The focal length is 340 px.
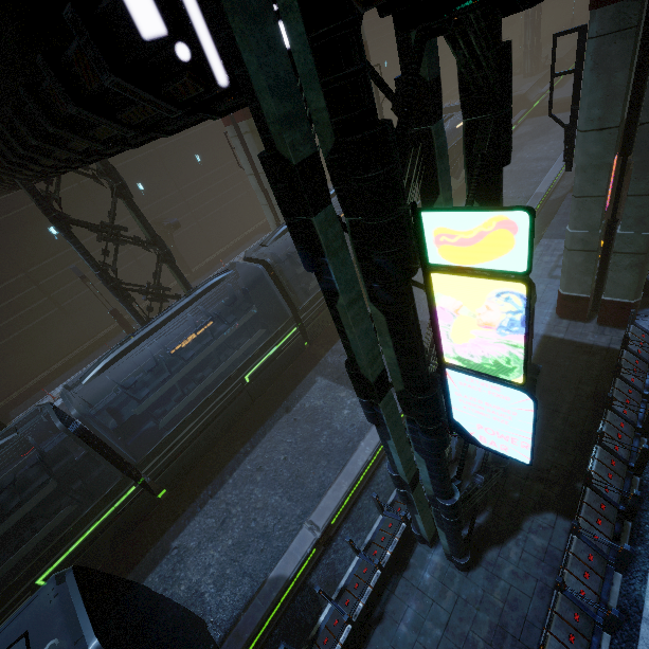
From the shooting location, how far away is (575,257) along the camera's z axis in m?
11.1

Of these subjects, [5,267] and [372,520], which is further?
[5,267]

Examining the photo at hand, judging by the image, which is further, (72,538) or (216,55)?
(72,538)

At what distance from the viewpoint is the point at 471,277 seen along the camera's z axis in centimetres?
275

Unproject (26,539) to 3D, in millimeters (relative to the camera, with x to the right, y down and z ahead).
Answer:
(-9816, 7093, 11243)

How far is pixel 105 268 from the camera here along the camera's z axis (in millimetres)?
13417

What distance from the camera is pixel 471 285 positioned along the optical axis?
9.17 feet

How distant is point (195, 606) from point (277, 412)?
696 centimetres

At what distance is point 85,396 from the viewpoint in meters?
19.3

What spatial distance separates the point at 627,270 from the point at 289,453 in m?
13.0

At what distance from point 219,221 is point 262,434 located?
22.4 metres

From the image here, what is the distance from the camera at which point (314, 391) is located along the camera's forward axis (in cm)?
1552

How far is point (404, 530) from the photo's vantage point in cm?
858

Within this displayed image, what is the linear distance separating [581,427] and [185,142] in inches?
1205

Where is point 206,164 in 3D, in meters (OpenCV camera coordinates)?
(-10.00, -13.60, 28.67)

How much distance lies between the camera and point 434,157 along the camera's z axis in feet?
15.8

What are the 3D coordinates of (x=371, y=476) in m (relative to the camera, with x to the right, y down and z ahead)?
(1.59, 5.19, 11.59)

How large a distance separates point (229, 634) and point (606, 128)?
53.6 feet

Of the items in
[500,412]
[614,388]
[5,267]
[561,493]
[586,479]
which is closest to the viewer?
[500,412]

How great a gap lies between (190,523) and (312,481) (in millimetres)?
4833

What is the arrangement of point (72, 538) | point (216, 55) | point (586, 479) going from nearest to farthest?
point (216, 55), point (586, 479), point (72, 538)

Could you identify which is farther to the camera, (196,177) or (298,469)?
(196,177)

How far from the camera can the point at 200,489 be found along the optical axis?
13.5 m
